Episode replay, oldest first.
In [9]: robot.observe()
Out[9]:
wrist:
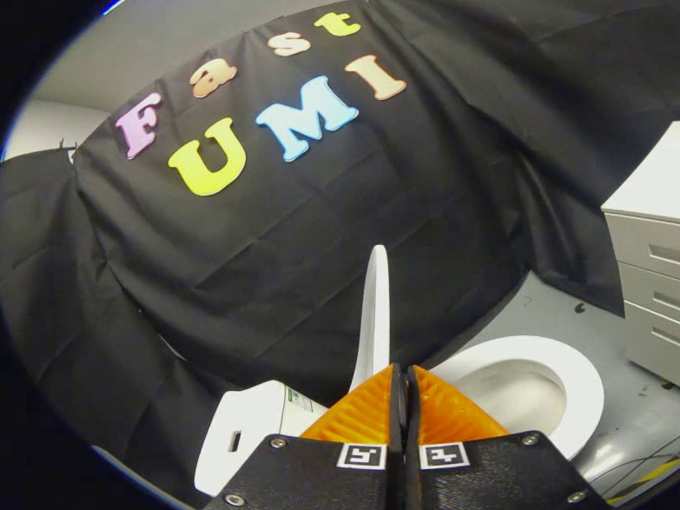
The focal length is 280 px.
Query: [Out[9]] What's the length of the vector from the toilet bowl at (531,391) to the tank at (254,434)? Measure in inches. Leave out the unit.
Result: 19.4
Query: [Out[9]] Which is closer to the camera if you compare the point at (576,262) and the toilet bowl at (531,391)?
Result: toilet bowl at (531,391)
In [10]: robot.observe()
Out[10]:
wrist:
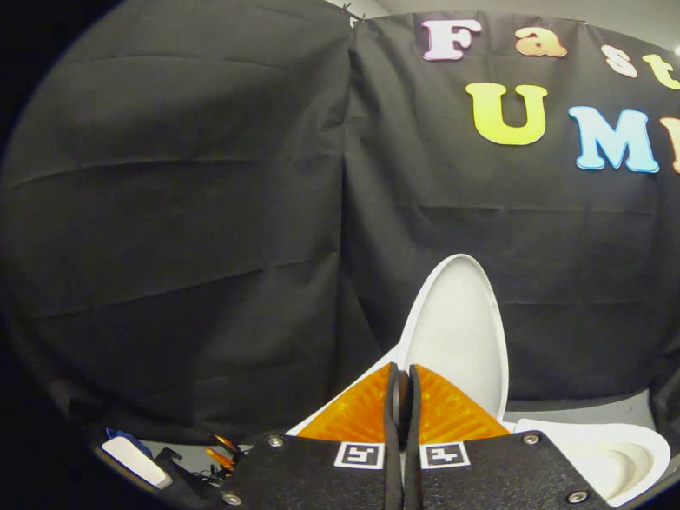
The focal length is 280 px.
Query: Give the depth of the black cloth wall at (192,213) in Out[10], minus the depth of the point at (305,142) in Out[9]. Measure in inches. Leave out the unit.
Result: -16.0
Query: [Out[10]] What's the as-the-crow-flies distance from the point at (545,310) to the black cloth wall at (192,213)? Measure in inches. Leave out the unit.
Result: 47.8
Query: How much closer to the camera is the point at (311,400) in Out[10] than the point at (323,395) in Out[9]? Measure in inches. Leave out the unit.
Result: 6.8
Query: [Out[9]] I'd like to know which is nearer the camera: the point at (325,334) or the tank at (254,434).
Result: tank at (254,434)
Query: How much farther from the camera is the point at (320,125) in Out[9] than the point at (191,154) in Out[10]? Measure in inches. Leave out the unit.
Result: 17.2
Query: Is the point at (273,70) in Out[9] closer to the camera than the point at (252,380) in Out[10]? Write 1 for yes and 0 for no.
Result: 0
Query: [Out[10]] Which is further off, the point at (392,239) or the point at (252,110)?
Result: point at (392,239)
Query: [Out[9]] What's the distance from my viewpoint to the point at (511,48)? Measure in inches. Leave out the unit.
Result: 24.5
